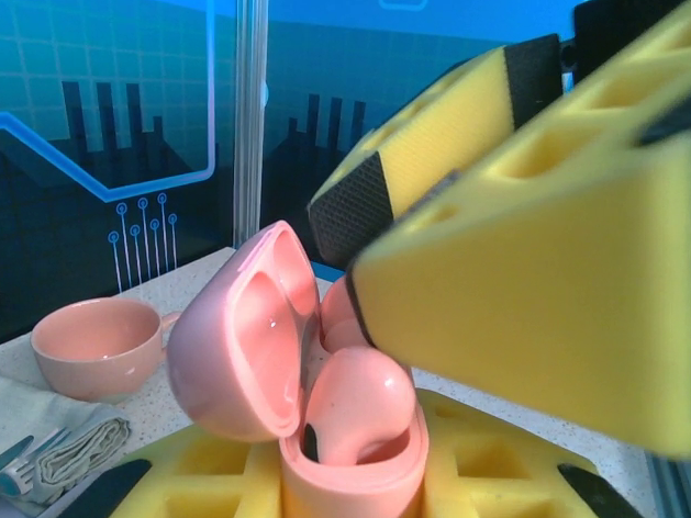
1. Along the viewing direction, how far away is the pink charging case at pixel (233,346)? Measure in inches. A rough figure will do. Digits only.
2
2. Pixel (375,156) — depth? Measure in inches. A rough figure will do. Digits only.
4
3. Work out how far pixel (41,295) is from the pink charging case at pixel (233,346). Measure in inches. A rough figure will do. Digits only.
25
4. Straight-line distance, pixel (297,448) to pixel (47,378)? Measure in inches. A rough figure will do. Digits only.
18
